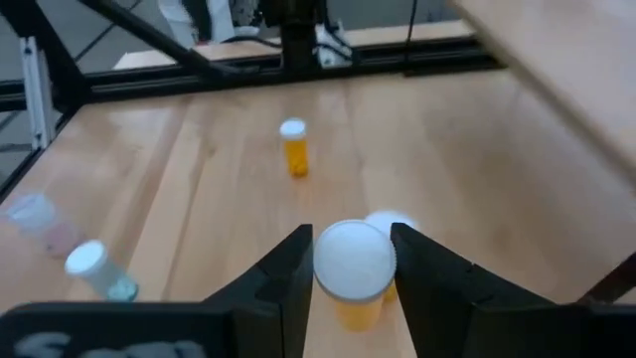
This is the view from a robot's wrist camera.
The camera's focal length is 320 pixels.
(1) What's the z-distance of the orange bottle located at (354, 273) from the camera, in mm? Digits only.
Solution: 96
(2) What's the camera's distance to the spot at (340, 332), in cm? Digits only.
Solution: 24.6
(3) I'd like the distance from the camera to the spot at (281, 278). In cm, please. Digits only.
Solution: 6.7
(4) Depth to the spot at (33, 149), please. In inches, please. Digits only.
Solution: 17.2
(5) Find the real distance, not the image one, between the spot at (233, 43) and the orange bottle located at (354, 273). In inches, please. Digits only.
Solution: 25.0
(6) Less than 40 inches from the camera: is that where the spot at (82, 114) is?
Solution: Yes.
